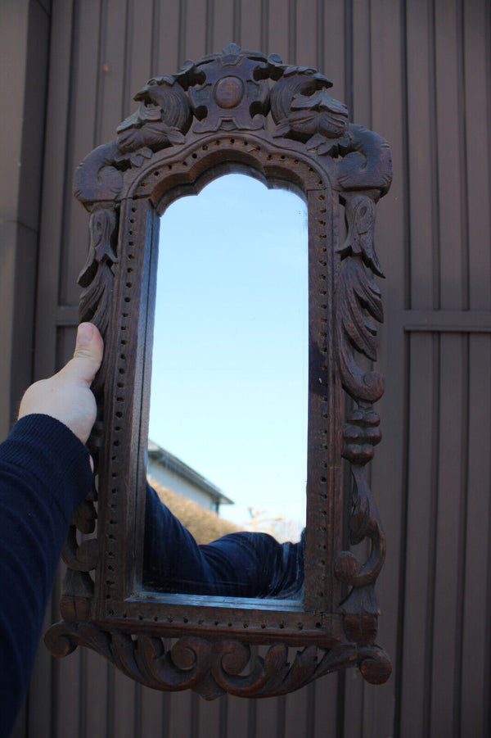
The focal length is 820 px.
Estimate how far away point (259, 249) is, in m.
0.79
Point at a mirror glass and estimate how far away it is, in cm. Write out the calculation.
Position in the image: (229, 364)
Endpoints: (200, 590), (236, 174)
Apparent size = √((236 − 200)² + (590 − 174)²) = 418 px
Real size ≈ 40.0 cm
Distance from the camera = focal length × real size / apparent size = 820 × 40.0 / 418 = 78.5 cm
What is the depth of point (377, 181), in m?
0.75
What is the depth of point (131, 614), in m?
0.72
